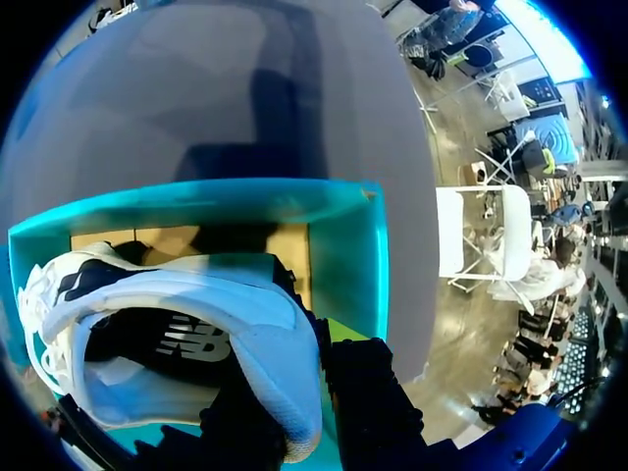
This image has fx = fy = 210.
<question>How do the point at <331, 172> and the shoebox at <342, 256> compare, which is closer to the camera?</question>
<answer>It's the shoebox at <342, 256>.</answer>
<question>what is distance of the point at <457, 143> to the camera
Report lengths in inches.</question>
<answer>57.2 in from the camera.</answer>
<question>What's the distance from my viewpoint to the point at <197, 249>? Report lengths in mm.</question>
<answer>That's 204 mm.</answer>
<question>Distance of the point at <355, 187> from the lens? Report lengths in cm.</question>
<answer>The point at <355, 187> sits about 10.5 cm away.</answer>
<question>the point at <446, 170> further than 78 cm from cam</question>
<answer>Yes</answer>
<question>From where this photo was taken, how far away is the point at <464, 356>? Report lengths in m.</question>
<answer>Looks like 1.629 m.</answer>
